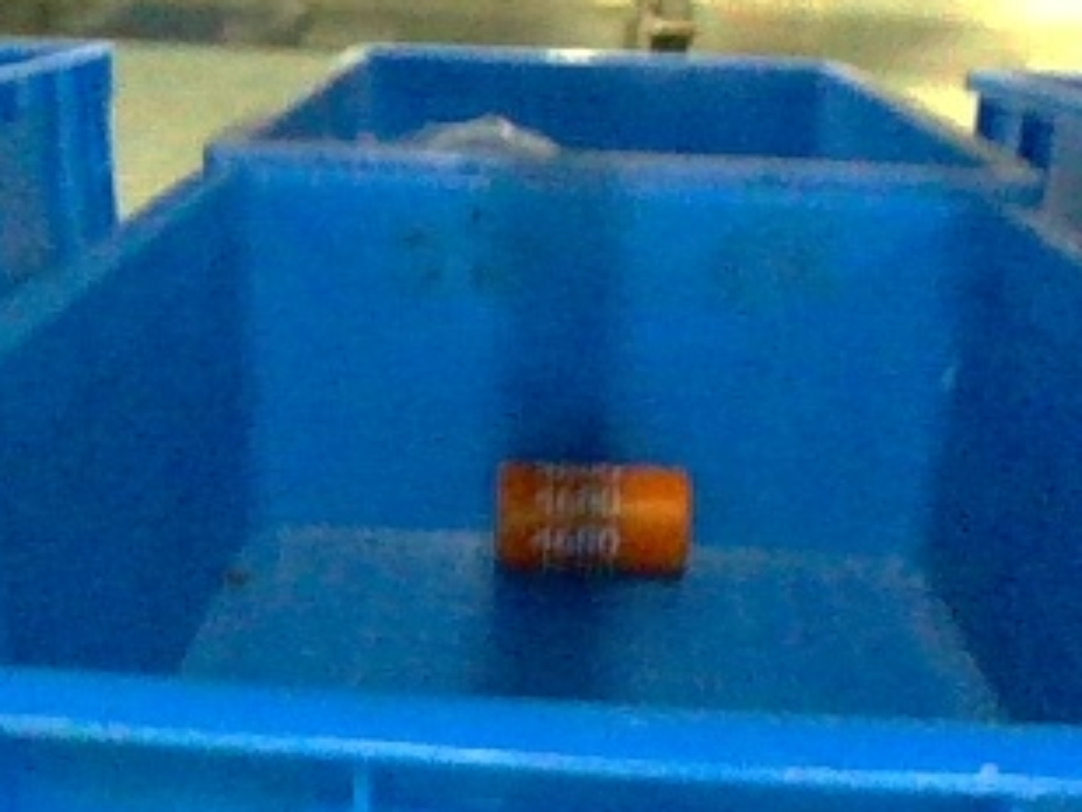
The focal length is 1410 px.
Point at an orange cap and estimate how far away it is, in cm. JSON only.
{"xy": [572, 519], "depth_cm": 56.4}
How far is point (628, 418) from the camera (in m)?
0.589
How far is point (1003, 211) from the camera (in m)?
0.533
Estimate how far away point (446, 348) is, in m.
0.580
